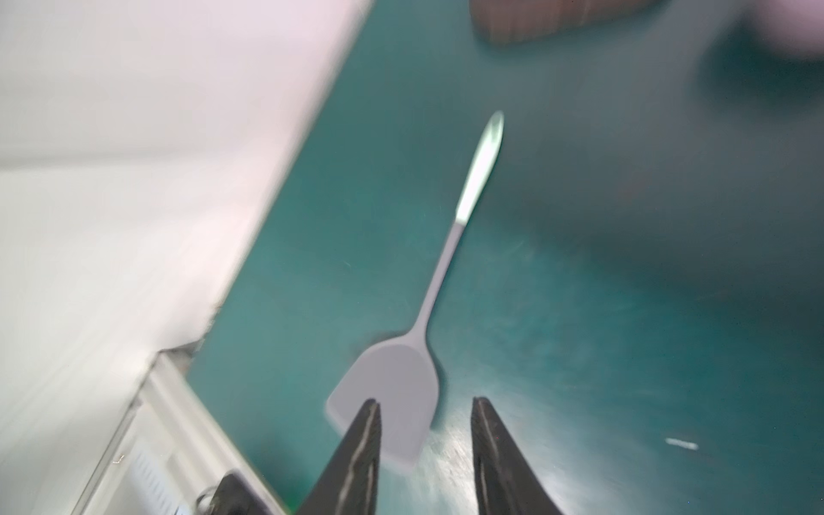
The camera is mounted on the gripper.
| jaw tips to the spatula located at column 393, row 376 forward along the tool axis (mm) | 136 |
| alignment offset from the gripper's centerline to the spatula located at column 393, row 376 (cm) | left 3, down 14 |
